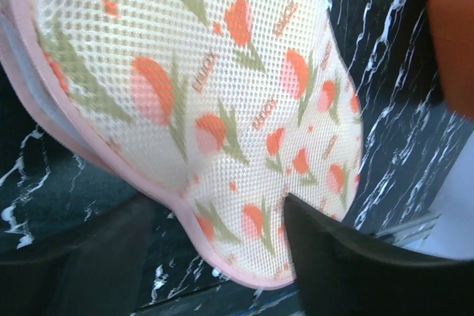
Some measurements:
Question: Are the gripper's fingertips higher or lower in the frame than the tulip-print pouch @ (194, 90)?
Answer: lower

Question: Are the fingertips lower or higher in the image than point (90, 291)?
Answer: higher

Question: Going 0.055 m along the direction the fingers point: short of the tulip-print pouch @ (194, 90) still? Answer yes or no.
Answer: no

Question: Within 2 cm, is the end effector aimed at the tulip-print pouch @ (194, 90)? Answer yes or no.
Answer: no

